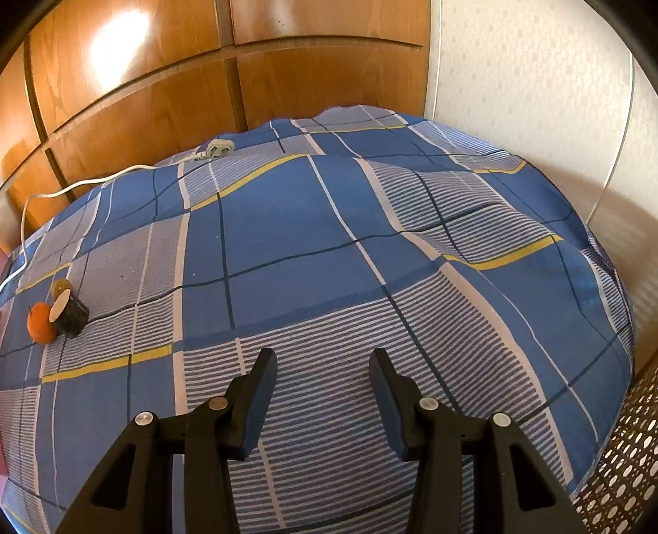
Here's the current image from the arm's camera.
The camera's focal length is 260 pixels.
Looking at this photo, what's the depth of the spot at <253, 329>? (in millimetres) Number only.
137
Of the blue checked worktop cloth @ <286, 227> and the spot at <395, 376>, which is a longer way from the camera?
blue checked worktop cloth @ <286, 227>
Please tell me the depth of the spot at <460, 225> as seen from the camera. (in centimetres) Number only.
18.3
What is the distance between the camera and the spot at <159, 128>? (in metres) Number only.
0.321
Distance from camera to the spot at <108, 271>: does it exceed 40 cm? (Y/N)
N.
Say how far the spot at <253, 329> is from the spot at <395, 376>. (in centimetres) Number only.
8.5
